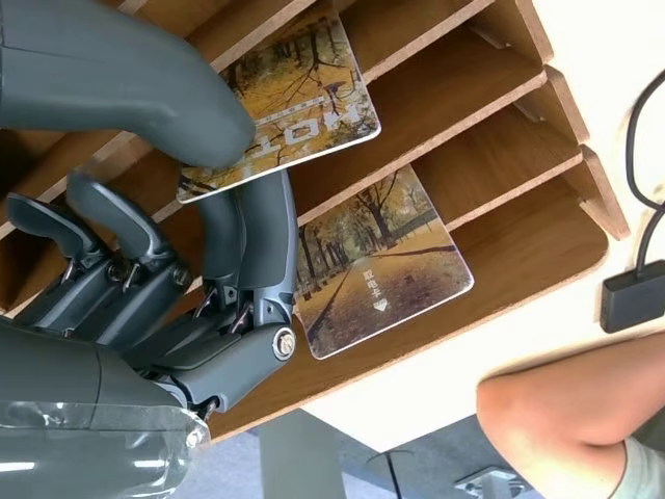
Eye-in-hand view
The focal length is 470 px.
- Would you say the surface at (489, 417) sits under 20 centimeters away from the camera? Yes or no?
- no
